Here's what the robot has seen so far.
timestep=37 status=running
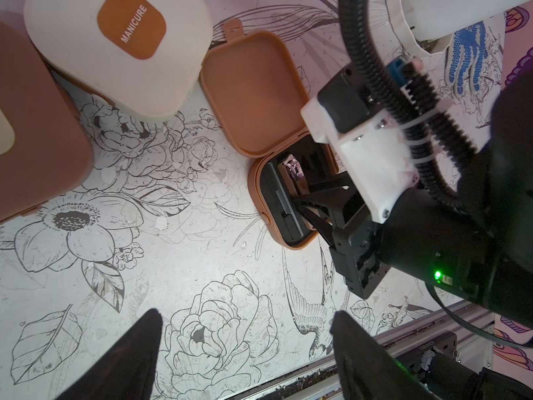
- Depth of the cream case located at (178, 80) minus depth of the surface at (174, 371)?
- Approximately -3.4 cm.
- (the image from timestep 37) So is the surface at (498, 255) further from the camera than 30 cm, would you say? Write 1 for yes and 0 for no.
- 0
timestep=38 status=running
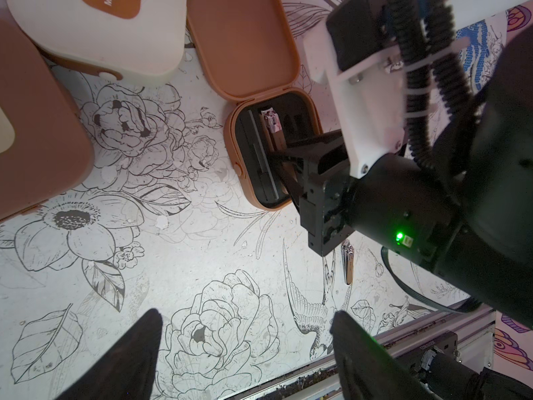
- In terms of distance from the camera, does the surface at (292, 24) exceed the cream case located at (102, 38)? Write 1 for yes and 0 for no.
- 1
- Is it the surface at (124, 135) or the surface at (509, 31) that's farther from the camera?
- The surface at (509, 31) is further.
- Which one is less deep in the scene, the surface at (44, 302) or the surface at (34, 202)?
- The surface at (34, 202) is closer.
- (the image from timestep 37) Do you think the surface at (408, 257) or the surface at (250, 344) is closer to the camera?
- That's the surface at (408, 257).
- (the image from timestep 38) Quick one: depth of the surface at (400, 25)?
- Somewhere near 10.9 cm.
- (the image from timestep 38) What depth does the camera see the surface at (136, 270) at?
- The depth is 19.1 cm.
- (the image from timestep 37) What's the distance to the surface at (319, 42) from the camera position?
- It's roughly 27.7 cm from the lens.
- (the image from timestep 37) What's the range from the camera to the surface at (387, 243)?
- Somewhere near 16.5 cm.
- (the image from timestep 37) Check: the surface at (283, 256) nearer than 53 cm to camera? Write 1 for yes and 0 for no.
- 1
